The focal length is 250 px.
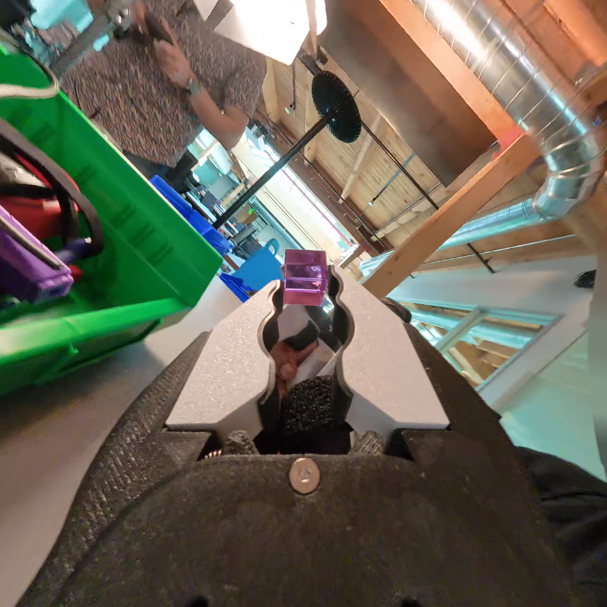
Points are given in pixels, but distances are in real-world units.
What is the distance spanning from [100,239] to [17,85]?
16.3 cm

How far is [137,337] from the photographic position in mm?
180

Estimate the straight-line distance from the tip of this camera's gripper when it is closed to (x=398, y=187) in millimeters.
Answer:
4984

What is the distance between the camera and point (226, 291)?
61.3 centimetres

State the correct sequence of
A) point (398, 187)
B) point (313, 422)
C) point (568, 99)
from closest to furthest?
point (313, 422) < point (568, 99) < point (398, 187)

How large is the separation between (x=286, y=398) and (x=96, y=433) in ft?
0.356

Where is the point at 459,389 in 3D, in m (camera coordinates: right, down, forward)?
(0.043, 0.024, 0.071)

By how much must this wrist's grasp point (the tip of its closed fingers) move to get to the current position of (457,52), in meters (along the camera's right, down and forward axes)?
(0.904, -1.457, 1.342)

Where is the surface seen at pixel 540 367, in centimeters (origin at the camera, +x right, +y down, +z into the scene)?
(173.0, 46.6, 186.2)

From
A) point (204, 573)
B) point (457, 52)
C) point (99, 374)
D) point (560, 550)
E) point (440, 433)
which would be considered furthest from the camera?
point (457, 52)

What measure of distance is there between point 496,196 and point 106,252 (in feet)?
12.644

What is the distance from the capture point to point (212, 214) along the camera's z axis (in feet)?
15.486

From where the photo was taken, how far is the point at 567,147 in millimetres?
1419

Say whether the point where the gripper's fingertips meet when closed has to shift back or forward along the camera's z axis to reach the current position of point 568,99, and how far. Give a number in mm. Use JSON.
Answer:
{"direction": "forward", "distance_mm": 1188}

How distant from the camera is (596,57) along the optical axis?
1.639m

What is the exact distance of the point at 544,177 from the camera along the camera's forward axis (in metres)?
1.883

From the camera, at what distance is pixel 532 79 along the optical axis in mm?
1362

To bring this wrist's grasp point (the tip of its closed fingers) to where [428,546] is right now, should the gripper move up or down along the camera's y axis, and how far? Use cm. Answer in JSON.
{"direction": "down", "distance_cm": 5.6}

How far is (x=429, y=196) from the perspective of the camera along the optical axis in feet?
11.871

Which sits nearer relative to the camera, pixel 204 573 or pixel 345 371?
pixel 204 573

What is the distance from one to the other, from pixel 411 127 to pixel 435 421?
8.125ft

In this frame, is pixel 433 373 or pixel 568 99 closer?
pixel 433 373

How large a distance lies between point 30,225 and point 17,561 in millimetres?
182

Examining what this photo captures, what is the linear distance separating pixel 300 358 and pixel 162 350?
0.440 feet

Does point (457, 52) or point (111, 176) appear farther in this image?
point (457, 52)

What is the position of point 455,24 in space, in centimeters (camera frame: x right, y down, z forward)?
(83.7, -153.9, 140.6)

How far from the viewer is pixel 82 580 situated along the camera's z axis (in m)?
0.039
